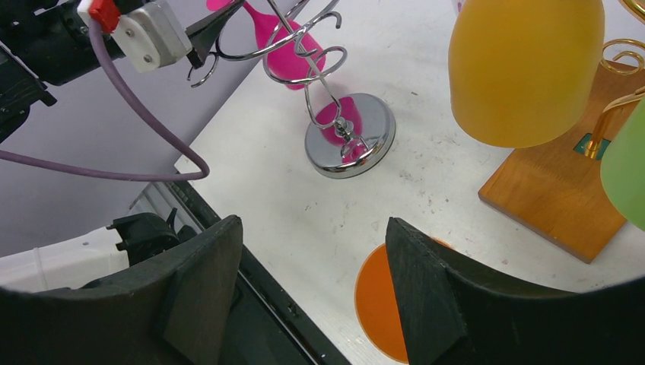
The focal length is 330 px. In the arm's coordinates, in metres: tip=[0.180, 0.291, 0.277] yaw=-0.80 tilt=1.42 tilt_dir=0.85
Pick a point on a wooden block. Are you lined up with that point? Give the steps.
Wooden block: pixel (543, 188)
Spot straight below the gripper: (435, 309)
Gap right in the picture ≈ 0.134 m
Gap up in the picture ≈ 0.107 m
Picture right, in the arm's axes = (cos(yaw), sin(yaw)) = (cos(-0.80), sin(-0.80)) = (0.697, -0.717)
Picture up, in the arm's axes = (-sin(yaw), cos(yaw)) = (0.717, 0.697)
Move = gap right × picture right + gap up × picture up = 0.134 × (0.697, -0.717) + 0.107 × (0.717, 0.697) = (0.170, -0.021) m
Target = tip + move = (0.180, 0.291) + (0.170, -0.021) = (0.350, 0.270) m
Length of the move = √(0.170² + (-0.021)²) = 0.171 m
Lined up (within 0.02 m)? 0.171 ≥ 0.02, so no
